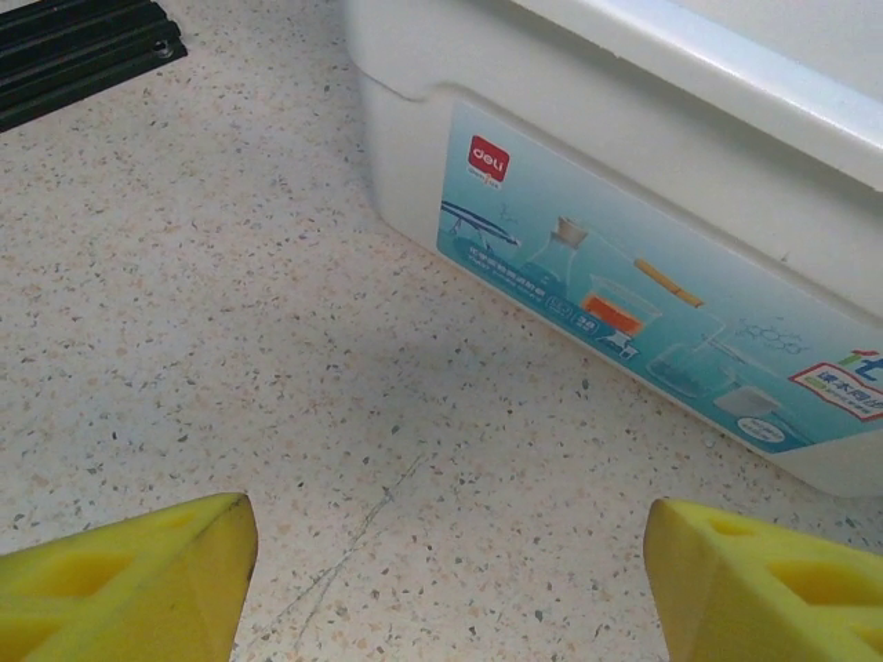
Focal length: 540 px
**Question:** For the lid located at 792,68 to come early in a sideways sweep across the picture, which side should the sweep start on, left or right?
**Answer:** Right

**Question:** Between the lid located at 792,68 and the image centre, which has the larger pixel x-coordinate, the centre or the object?
**Answer:** The object

